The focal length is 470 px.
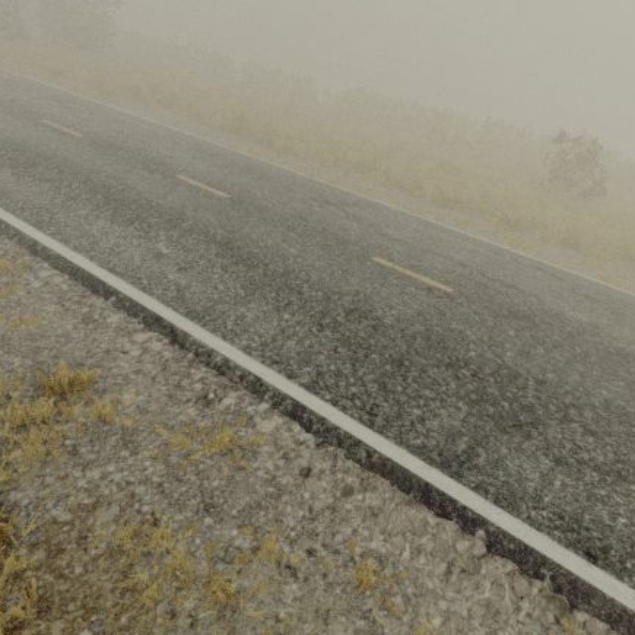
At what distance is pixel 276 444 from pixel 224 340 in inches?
60.9

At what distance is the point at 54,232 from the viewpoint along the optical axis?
7.17 m

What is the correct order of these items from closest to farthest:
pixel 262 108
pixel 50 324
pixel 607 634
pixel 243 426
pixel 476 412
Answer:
pixel 607 634 → pixel 243 426 → pixel 476 412 → pixel 50 324 → pixel 262 108

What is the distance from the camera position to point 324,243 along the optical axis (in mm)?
8299

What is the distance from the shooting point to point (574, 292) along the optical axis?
27.5 ft

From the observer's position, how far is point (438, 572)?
12.0ft

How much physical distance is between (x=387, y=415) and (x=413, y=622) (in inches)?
73.6

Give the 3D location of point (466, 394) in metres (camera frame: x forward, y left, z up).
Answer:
(5.27, -1.70, -0.87)

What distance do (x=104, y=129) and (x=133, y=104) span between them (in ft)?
20.5

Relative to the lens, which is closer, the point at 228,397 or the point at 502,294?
the point at 228,397

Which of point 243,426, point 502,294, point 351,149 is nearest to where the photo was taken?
point 243,426

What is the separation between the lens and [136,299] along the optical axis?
601 cm

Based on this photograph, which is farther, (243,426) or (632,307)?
(632,307)

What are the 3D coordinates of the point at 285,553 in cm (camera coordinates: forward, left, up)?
(361, 23, -175)

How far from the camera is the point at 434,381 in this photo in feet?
17.7

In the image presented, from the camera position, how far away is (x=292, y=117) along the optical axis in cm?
1987

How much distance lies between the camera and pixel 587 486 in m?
4.38

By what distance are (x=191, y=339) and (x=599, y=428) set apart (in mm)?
4688

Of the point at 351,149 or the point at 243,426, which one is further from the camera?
the point at 351,149

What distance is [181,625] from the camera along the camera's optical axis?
3.15m
